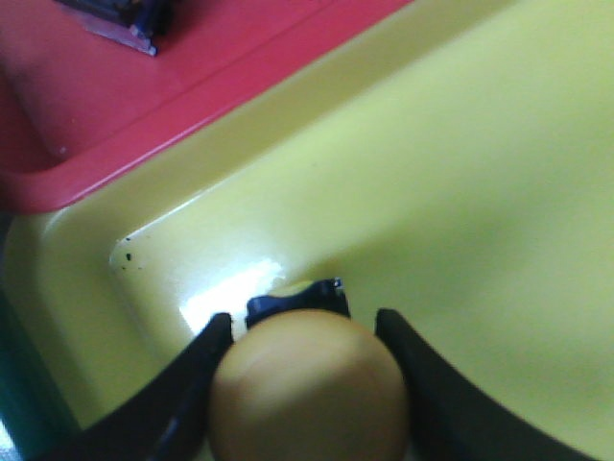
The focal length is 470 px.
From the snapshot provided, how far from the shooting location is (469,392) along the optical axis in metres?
0.079

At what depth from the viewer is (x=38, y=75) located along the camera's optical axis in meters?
0.199

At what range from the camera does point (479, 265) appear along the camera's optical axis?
0.185m

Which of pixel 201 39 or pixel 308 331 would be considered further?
pixel 201 39

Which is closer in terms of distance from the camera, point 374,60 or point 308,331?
point 308,331

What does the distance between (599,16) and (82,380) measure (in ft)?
0.762

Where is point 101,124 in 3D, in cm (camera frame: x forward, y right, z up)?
(19.5, -8.3, 3.9)

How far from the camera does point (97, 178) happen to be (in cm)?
16.2

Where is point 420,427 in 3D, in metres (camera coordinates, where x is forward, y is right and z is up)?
(0.080, 0.020, -0.035)

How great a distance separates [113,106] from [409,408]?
168 mm

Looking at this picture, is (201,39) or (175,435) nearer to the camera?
(175,435)

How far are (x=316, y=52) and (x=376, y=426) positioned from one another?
12.4 cm

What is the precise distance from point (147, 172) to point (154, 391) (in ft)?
0.334

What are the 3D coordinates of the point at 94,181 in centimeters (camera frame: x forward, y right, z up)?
(16.2, -7.1, 1.3)

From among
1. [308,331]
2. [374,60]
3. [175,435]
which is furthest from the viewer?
[374,60]

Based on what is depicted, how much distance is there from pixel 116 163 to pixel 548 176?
0.162m

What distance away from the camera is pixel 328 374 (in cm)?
8.3

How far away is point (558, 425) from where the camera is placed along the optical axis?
0.179 m

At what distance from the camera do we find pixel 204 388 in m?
0.083

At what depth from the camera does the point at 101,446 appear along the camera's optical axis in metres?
0.064

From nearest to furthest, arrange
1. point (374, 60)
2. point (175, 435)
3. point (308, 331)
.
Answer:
1. point (175, 435)
2. point (308, 331)
3. point (374, 60)

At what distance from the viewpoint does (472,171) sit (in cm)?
18.8

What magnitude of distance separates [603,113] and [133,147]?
0.587 ft
